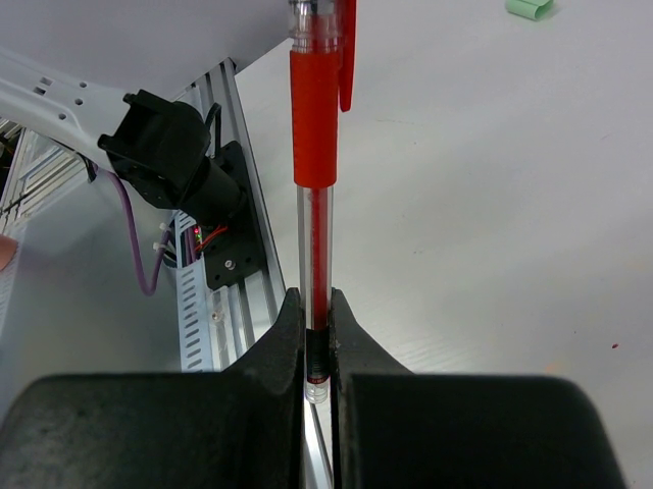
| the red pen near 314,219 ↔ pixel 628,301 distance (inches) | 9.7 |
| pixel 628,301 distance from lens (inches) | 9.8 |
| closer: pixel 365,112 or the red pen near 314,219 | red pen near 314,219 |
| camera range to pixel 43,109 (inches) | 13.1 |
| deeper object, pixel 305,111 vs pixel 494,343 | pixel 494,343 |
